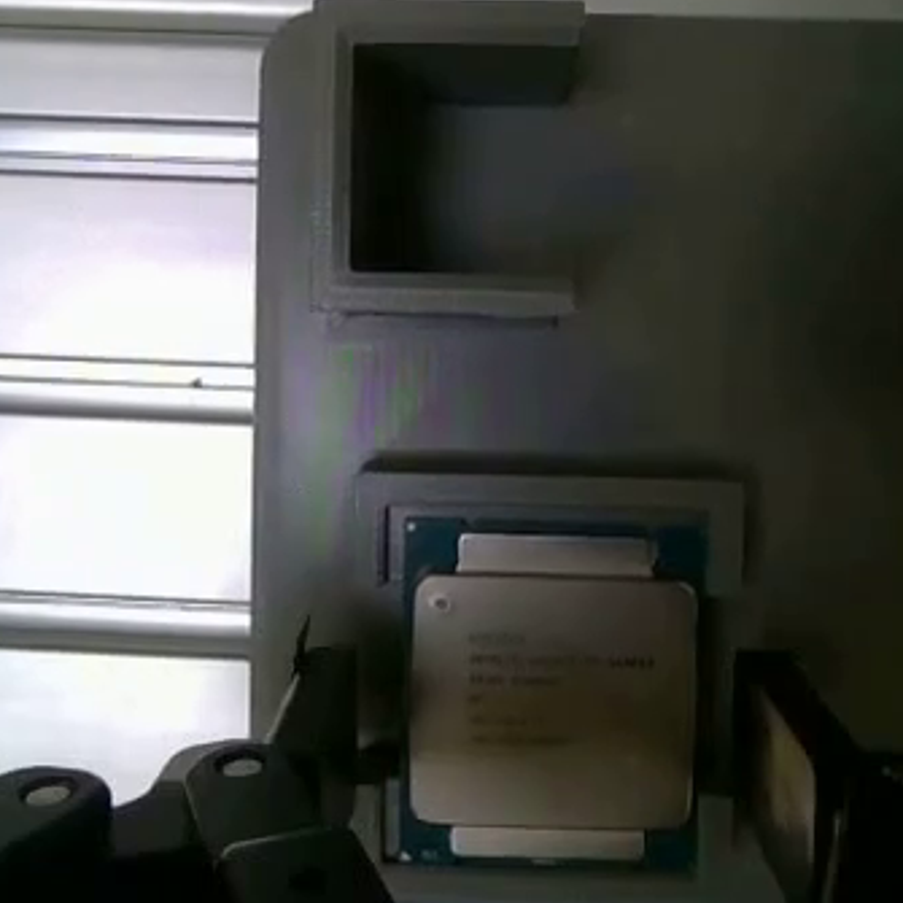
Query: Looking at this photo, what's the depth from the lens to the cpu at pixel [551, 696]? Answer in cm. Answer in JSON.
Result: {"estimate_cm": 16}
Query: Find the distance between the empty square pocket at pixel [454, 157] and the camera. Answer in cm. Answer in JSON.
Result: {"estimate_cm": 17}
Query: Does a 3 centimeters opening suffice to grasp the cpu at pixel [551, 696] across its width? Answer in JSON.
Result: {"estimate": false}
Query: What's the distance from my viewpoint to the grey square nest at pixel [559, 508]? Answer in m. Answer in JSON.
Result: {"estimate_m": 0.16}
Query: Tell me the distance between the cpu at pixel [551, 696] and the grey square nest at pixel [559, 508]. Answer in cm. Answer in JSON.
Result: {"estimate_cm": 3}
